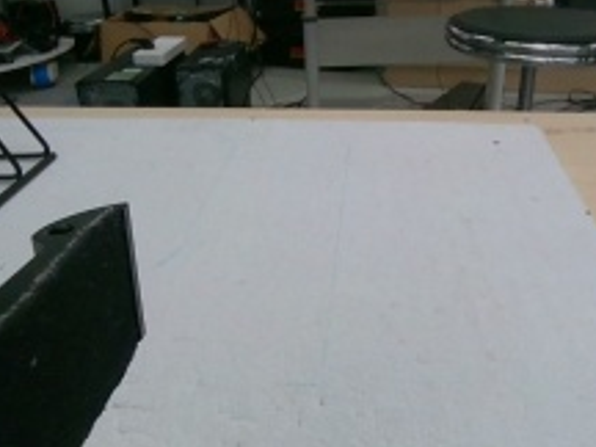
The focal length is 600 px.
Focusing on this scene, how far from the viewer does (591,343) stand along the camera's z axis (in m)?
0.211

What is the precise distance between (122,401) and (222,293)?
6.3cm

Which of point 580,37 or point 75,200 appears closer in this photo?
point 75,200

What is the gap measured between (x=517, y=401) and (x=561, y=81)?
8.365 feet

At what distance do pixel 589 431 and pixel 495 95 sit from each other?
1.833 m

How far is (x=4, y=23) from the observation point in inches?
112.92

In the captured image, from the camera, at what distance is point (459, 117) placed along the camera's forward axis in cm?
45.1

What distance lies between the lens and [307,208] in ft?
1.016

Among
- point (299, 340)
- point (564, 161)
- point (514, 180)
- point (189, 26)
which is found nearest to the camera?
point (299, 340)

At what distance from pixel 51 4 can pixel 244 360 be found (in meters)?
3.278

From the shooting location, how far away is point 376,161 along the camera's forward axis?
14.14 inches

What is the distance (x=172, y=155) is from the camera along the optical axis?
0.377 m

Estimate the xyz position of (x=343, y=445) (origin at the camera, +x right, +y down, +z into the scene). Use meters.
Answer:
(0.014, 0.066, 0.180)

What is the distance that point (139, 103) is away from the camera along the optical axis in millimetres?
1594

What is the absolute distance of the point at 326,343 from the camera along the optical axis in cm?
22.0

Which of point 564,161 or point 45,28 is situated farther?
point 45,28

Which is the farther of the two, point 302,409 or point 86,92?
point 86,92

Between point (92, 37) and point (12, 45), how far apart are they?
0.463 m

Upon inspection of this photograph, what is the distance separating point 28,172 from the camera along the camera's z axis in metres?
0.353

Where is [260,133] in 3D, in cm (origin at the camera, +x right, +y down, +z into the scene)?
(-2.4, -6.1, 40.5)

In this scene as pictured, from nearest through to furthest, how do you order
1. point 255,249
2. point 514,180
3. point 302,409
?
point 302,409 < point 255,249 < point 514,180

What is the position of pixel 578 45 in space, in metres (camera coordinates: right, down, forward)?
(0.449, -0.285, 0.921)

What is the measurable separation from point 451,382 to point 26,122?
30.1 cm
